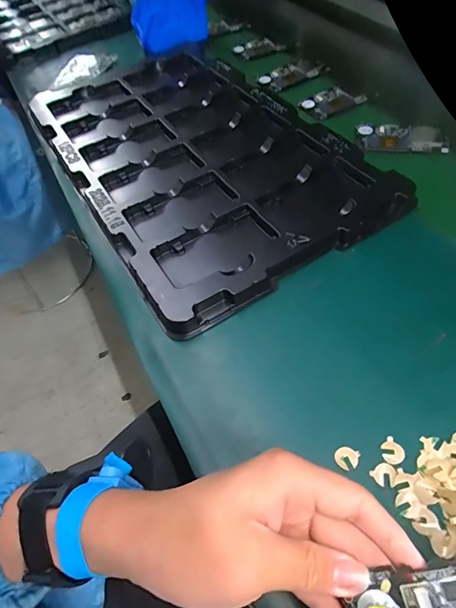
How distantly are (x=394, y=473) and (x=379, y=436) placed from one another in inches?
1.15

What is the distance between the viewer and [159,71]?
2.347 feet

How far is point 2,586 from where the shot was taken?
0.249 m

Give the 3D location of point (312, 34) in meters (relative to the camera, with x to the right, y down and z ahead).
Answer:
(0.205, -0.651, 0.953)

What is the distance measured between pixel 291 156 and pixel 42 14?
762 mm

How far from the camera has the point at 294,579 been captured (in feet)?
0.635

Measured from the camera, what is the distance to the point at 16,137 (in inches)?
39.90

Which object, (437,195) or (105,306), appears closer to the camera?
(437,195)

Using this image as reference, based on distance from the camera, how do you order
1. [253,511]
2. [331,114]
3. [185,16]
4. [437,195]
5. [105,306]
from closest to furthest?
1. [253,511]
2. [437,195]
3. [331,114]
4. [185,16]
5. [105,306]

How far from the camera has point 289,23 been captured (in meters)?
0.961

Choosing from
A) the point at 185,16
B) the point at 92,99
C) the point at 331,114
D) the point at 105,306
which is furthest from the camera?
the point at 105,306

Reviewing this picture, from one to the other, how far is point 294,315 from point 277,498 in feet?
0.722

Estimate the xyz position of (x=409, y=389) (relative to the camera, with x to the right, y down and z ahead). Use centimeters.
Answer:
(16.1, 7.6, 35.0)

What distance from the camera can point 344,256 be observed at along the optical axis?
0.436m

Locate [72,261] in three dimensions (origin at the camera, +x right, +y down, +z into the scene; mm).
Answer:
(-573, -156, 1453)

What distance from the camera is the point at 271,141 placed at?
1.831 feet

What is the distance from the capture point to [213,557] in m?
0.189

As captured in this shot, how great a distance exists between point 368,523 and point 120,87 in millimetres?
740

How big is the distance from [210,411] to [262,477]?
15.4cm

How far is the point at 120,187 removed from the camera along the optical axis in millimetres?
554

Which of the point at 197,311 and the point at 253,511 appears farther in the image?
the point at 197,311

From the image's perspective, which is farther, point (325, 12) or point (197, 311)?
point (325, 12)

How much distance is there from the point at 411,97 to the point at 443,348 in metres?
0.721
